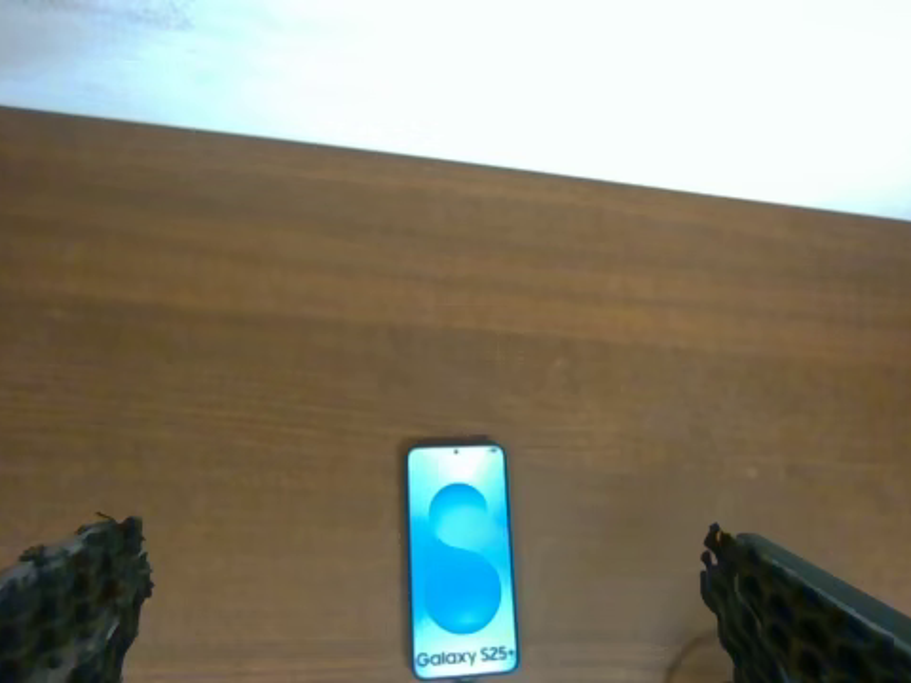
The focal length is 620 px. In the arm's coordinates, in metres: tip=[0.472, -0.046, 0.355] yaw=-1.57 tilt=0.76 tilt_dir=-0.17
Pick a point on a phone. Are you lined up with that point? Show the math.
Phone: at (462, 558)
Where the gripper would land if lowered vertically: (351, 533)
Gap right in the picture: about 0.079 m
Gap up in the picture: about -0.016 m
Picture right, in the arm's axes = (cos(yaw), sin(yaw)) = (cos(-1.57), sin(-1.57)) = (0.001, -1.000)
Picture up, in the arm's axes = (-sin(yaw), cos(yaw)) = (1.000, 0.001)
Move = gap right * picture right + gap up * picture up = 0.079 * (0.001, -1.000) + (-0.016) * (1.000, 0.001) = (-0.016, -0.079) m
Goal = tip + move = (0.472, -0.046) + (-0.016, -0.079) = (0.456, -0.125) m
Length of the move = sqrt((-0.016)^2 + (-0.079)^2) = 0.081 m
Lined up (within 0.02 m)? 0.081 >= 0.02, so no
